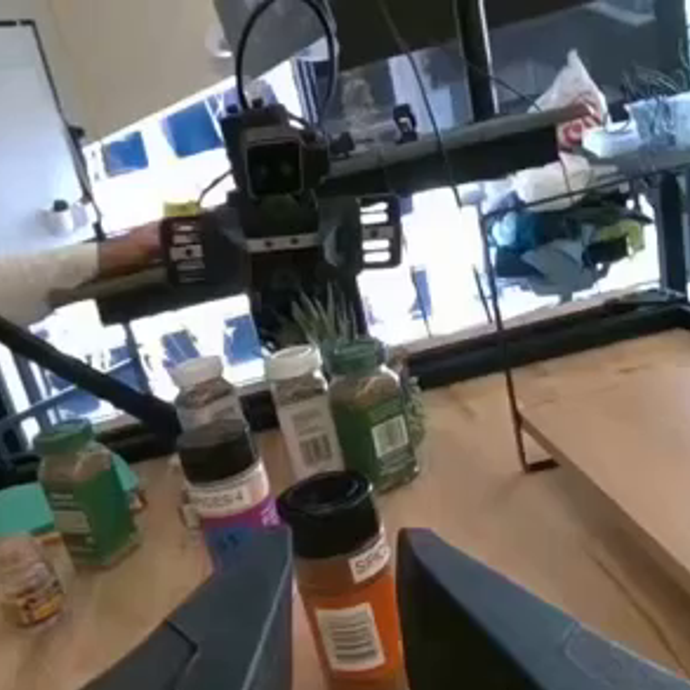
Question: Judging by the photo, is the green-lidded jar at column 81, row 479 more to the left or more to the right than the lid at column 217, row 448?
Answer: left

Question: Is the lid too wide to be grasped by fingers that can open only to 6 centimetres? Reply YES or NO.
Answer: NO.

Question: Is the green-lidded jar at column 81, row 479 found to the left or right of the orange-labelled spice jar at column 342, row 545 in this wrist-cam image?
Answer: left

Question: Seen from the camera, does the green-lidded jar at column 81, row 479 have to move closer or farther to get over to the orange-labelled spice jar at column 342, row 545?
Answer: closer

